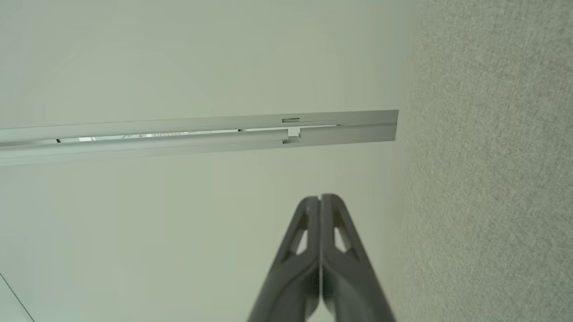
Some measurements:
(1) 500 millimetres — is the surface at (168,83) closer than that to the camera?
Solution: No.
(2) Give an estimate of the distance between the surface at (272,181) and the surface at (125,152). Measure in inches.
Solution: 12.0 inches
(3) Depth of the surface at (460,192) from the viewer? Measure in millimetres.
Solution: The surface at (460,192) sits about 253 millimetres away.
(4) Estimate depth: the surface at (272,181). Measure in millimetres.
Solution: It's 826 millimetres away.
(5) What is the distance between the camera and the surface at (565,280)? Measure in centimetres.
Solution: Looks like 15.8 centimetres.
